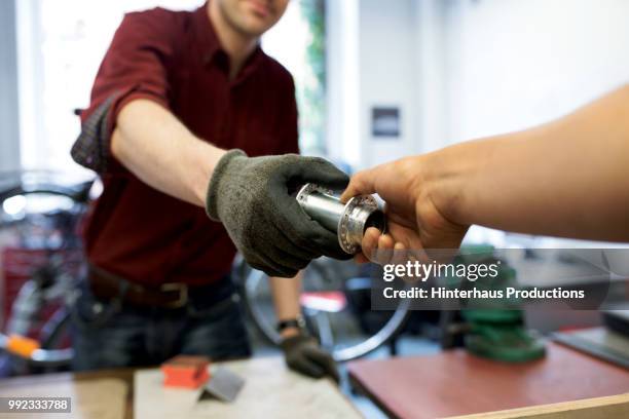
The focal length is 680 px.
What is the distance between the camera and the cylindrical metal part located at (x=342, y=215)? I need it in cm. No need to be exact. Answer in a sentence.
From where the picture was taken, the cylindrical metal part located at (x=342, y=215) is about 75 centimetres away.
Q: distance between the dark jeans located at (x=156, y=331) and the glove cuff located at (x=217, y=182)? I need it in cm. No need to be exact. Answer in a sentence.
The distance of the dark jeans located at (x=156, y=331) from the glove cuff located at (x=217, y=182) is about 55 centimetres.
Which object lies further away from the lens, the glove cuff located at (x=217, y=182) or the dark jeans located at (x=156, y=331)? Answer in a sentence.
As for the glove cuff located at (x=217, y=182) and the dark jeans located at (x=156, y=331), the farther away is the dark jeans.
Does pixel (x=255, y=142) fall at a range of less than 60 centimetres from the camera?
no
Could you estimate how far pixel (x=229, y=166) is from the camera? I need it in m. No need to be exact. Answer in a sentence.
In this image, the depth of pixel (x=229, y=166) is roughly 0.80 metres.
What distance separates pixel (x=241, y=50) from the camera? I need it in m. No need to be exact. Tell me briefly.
In camera coordinates, pixel (x=241, y=50) has a depth of 1.22 metres.
